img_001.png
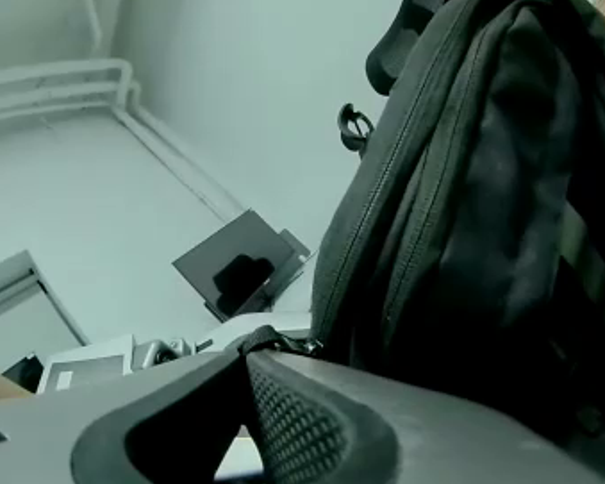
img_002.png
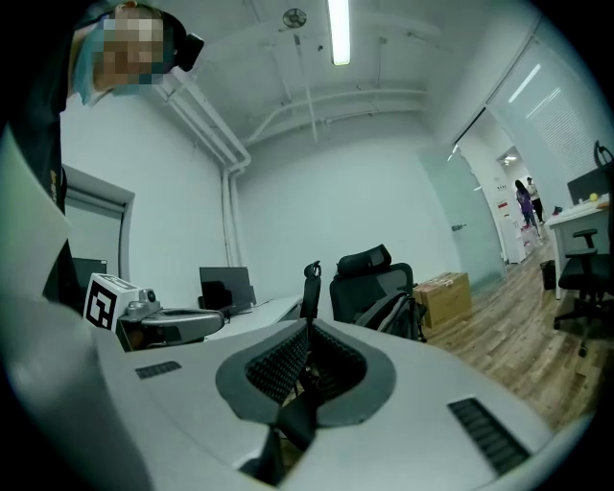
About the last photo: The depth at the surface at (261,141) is 2.31 metres.
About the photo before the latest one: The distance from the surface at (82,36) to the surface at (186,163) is 1.70 metres.
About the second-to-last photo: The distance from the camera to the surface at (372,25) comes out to 1.23 metres.
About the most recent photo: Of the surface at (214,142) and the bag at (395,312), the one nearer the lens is the bag at (395,312).
